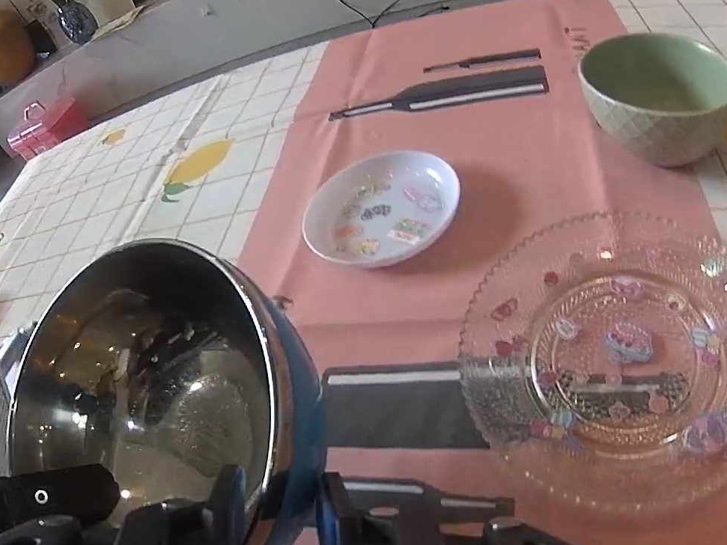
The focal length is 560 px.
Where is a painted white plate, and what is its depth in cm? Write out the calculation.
Position in the image: (388, 205)
Edges: (307, 243), (457, 177)
Apparent span = sqrt((457 - 307)^2 + (243 - 177)^2) = 164 px
Real span ≈ 9.6 cm
Distance from the camera = focal length * real span / apparent span = 560 * 9.6 / 164 = 32.8 cm
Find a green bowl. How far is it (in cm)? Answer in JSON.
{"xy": [659, 93], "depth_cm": 25.7}
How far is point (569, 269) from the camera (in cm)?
23.7
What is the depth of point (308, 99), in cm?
45.8
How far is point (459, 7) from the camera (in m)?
1.32
